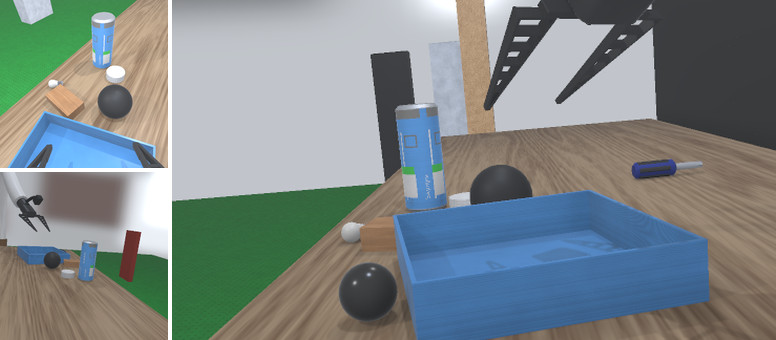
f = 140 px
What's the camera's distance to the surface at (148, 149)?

0.205 m.

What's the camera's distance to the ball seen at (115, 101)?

0.231 m.

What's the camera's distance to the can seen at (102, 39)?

0.311 m.

